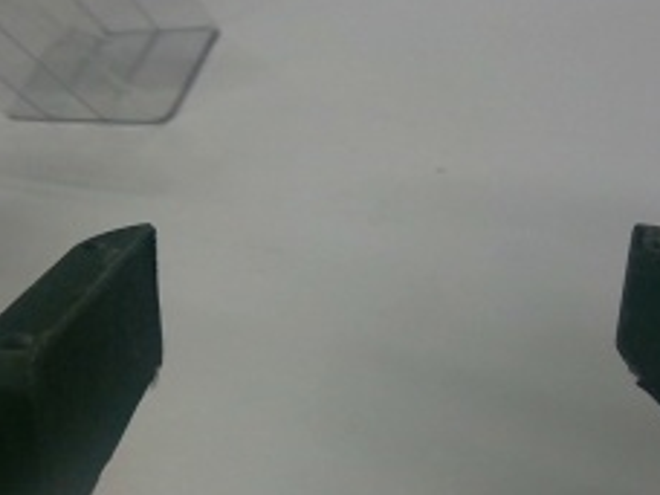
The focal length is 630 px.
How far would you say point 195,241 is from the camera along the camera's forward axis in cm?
23.5

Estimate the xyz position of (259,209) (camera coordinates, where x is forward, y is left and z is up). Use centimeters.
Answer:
(22.9, 2.6, 1.4)

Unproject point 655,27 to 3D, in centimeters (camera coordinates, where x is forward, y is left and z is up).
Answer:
(19.5, -10.3, 7.0)

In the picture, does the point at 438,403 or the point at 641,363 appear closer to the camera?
the point at 641,363

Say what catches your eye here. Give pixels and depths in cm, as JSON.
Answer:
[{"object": "box", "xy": [44, 13], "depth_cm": 22.4}]

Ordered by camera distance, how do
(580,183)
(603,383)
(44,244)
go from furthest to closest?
(44,244) > (580,183) > (603,383)

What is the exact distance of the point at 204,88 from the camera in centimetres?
27.8

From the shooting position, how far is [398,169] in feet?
0.69

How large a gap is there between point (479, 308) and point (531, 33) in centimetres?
10.3

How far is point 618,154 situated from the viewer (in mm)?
180

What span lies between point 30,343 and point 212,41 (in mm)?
252

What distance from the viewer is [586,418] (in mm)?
152

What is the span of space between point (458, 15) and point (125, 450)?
0.630 ft

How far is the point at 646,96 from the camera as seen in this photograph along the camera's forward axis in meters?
0.18

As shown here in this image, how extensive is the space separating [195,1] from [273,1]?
0.117ft

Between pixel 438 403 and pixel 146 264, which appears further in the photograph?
pixel 438 403

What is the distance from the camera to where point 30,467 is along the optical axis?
66 millimetres

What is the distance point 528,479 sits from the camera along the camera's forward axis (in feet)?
0.50
